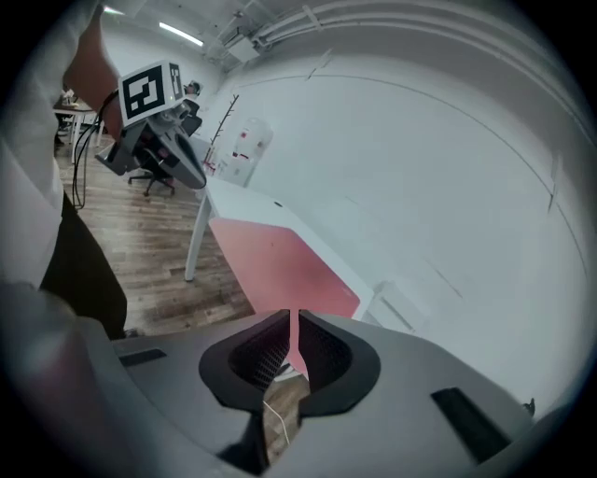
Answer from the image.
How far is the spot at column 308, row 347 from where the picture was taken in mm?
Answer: 88 mm
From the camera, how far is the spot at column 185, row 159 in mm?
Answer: 152 mm
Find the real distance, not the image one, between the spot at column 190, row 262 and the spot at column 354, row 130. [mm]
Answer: 1493 mm
